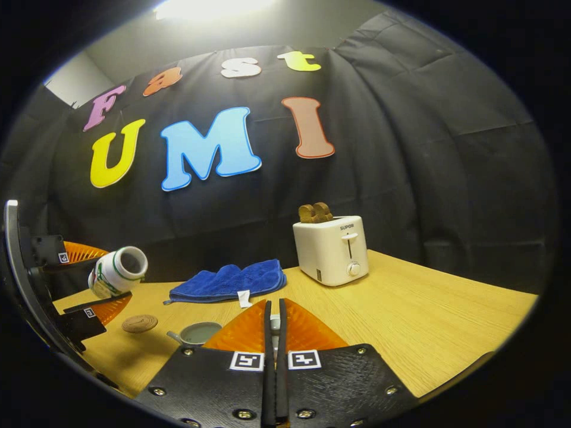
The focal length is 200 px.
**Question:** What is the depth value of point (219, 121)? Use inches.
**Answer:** 25.5 in

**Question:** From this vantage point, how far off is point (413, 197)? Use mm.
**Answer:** 547 mm

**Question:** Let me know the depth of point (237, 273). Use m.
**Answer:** 0.501 m

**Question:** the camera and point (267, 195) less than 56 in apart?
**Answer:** Yes

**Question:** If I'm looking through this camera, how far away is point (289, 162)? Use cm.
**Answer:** 67.4 cm

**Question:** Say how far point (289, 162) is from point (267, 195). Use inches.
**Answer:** 6.5 in

